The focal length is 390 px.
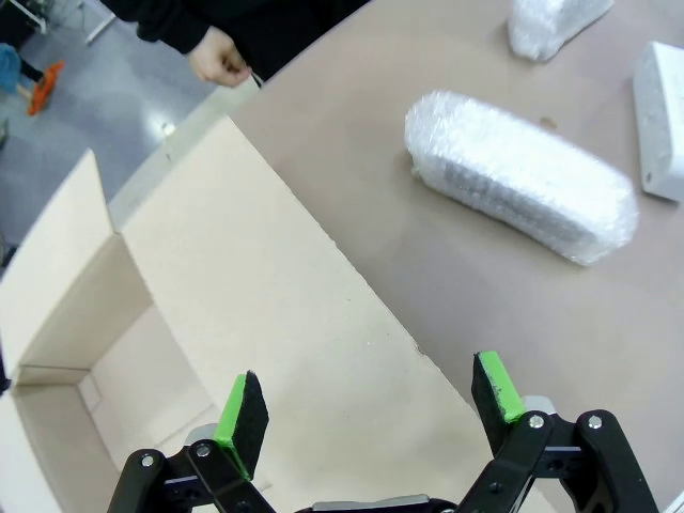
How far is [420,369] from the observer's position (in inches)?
7.46

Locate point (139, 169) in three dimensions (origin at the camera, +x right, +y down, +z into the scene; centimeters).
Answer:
(-95.0, -42.7, 161.9)

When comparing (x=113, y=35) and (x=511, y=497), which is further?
(x=113, y=35)

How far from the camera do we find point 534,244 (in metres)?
0.29

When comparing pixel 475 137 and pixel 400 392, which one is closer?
pixel 400 392

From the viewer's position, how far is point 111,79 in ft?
6.15

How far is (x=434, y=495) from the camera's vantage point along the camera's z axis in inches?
6.96

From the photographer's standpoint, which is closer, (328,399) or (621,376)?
(328,399)

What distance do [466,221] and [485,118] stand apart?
9.5 centimetres

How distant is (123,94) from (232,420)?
229.1 cm

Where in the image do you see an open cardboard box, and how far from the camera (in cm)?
(267, 322), 21.8 cm

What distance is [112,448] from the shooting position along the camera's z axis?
0.36 m

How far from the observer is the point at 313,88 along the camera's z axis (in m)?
0.37

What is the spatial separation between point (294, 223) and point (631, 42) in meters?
0.41

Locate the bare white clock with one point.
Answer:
(663, 118)

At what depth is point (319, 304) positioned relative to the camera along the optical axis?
0.690 ft

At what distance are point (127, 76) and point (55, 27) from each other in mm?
1932

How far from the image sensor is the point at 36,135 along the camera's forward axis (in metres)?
2.03

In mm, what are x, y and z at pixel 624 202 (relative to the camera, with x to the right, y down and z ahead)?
(187, -38, 205)
